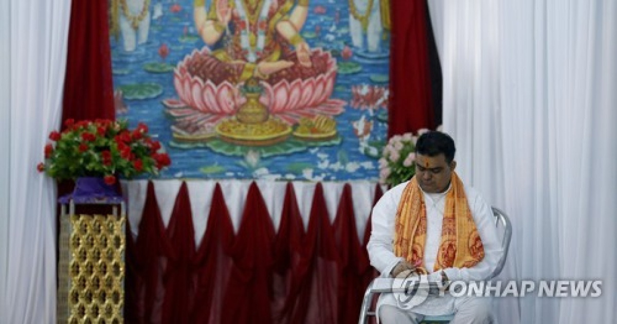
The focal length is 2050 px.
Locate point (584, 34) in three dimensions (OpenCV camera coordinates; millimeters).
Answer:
(1172, -540, 8672)

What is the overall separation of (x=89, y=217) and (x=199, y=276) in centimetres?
123

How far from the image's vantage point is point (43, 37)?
13391mm

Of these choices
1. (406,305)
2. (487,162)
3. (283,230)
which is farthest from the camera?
(283,230)

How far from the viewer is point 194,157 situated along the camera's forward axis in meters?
14.0

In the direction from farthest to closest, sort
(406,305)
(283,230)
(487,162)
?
1. (283,230)
2. (487,162)
3. (406,305)

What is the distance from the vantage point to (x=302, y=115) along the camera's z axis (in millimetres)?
14164

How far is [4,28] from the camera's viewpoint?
13.2 metres

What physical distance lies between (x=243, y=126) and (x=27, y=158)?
5.55ft

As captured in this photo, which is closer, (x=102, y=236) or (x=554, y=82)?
(x=554, y=82)

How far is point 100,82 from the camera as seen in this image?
1394 centimetres

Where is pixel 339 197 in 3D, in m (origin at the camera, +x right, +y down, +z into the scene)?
(0.21, 0.24, 14.01)

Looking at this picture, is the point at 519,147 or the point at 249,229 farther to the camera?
the point at 249,229

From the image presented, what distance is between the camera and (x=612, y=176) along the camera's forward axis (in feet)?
27.5

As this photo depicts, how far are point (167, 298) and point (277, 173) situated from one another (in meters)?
1.16

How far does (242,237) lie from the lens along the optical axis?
13.7 m

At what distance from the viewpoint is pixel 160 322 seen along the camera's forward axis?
13.8 meters

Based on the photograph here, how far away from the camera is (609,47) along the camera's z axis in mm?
8328

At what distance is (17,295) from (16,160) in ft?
2.84

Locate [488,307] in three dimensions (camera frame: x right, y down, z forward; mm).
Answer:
(820, 663, 9336)

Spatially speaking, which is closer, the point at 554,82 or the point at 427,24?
the point at 554,82

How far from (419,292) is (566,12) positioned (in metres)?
1.44

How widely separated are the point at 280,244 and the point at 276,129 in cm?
84
